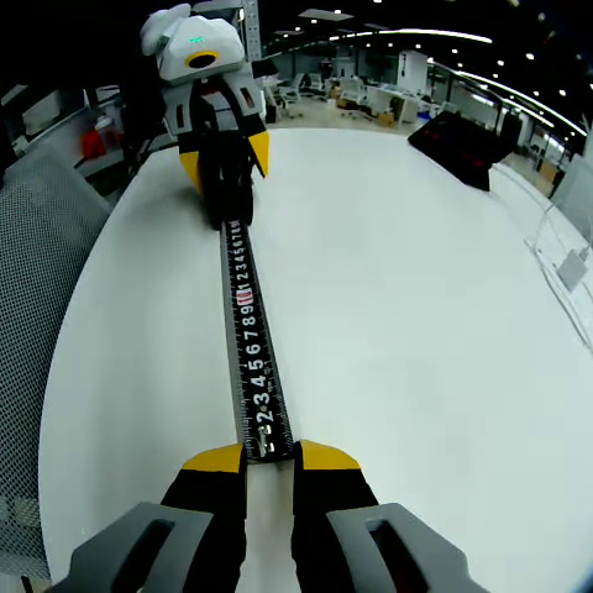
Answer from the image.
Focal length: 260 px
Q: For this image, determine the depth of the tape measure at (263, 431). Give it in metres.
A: 0.118 m
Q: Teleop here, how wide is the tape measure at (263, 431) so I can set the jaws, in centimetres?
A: 2.6 cm
